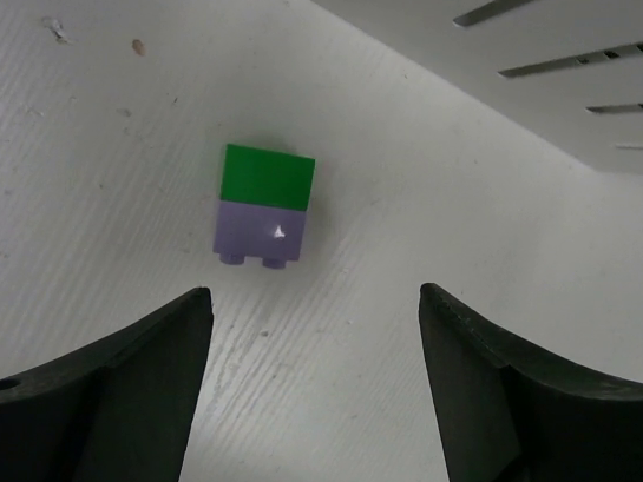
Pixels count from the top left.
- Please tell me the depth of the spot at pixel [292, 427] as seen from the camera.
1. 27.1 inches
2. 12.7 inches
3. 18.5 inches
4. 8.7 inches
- 4
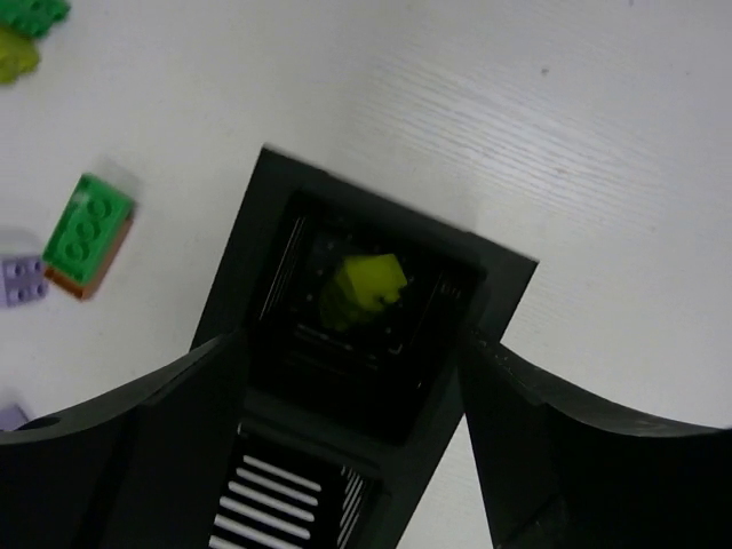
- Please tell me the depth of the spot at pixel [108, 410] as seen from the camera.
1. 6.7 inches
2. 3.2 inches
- 2
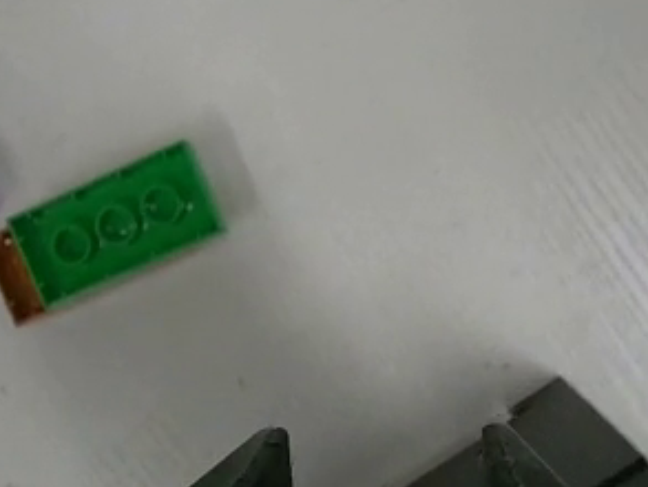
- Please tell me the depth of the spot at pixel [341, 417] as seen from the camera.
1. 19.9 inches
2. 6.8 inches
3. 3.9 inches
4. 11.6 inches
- 4
